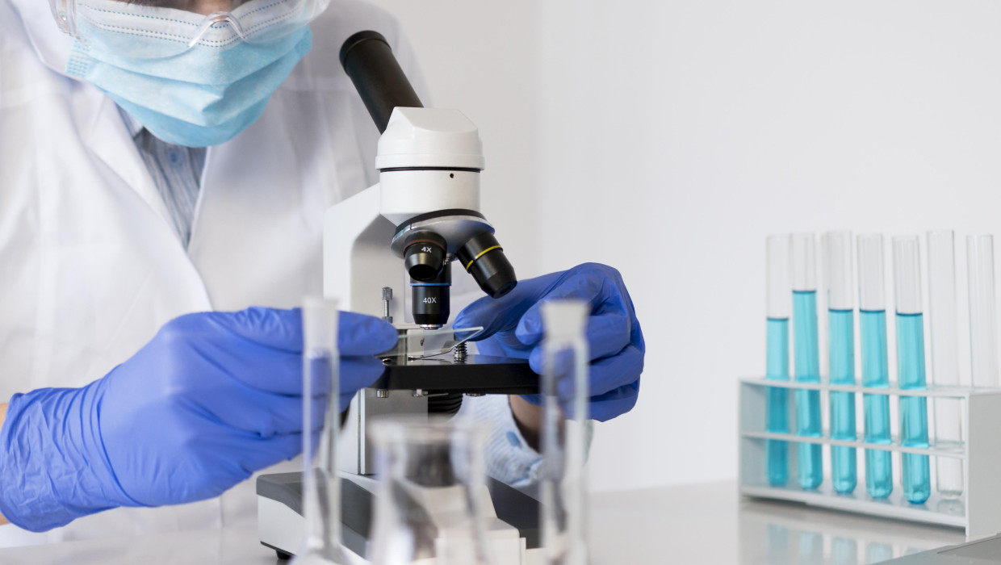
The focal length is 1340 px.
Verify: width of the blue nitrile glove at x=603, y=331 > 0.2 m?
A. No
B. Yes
A. No
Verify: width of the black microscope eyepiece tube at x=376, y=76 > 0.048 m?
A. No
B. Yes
A. No
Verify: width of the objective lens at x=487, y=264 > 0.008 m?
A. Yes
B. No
A. Yes
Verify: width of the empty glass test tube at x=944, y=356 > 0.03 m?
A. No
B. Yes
A. No
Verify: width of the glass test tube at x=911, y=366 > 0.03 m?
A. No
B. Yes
A. No
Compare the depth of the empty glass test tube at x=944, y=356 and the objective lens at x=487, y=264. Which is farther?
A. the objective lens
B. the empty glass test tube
B. the empty glass test tube
